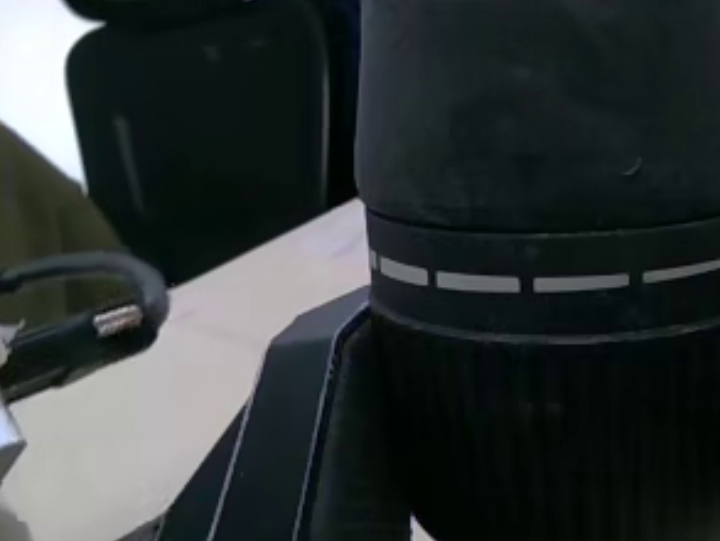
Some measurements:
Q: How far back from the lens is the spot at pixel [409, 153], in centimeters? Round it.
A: The spot at pixel [409, 153] sits about 8 centimeters away.
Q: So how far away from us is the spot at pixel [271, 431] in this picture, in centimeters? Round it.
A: I'd say 7 centimeters.
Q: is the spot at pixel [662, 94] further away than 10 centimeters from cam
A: No.
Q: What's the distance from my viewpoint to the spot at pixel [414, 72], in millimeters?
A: The depth is 77 millimeters.
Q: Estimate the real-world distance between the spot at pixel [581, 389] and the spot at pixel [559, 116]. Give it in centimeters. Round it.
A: It's about 2 centimeters.
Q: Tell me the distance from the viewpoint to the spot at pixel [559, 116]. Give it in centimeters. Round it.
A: Somewhere near 7 centimeters.
